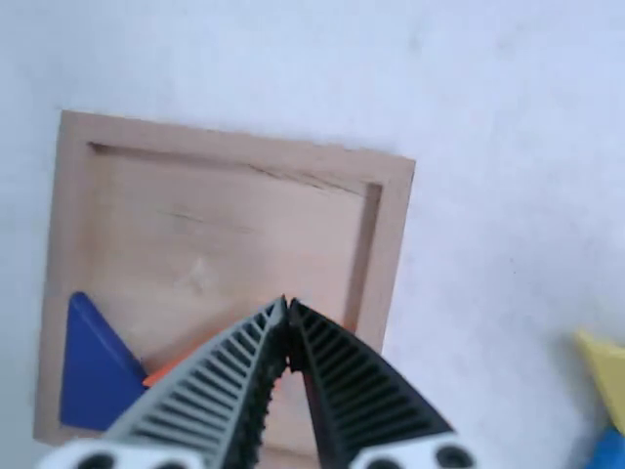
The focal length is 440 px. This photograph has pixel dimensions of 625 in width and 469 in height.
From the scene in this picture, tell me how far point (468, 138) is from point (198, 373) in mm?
112

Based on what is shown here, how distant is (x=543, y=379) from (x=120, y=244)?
157mm

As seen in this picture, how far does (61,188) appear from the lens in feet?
0.52

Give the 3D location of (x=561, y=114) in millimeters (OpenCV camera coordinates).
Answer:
(81, -39, 145)

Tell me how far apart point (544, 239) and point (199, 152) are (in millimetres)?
121

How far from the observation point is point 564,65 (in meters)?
0.14

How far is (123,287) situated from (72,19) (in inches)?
3.73

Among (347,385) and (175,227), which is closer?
(347,385)

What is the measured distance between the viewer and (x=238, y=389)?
93 millimetres

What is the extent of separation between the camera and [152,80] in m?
0.15

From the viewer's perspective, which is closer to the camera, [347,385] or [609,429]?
[347,385]

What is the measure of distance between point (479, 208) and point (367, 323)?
0.181 ft

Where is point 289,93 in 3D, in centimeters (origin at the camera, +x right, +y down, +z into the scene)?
(-0.8, -4.8, 15.0)

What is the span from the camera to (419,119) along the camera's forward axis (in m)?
0.15

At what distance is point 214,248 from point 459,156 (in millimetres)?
90

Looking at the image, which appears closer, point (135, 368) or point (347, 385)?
point (347, 385)

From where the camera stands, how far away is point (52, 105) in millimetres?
155

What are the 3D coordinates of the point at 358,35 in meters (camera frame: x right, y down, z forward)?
(0.015, -0.066, 0.146)

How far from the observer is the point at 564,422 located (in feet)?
0.51

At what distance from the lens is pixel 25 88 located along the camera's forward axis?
155mm

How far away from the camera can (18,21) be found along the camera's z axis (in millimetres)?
153
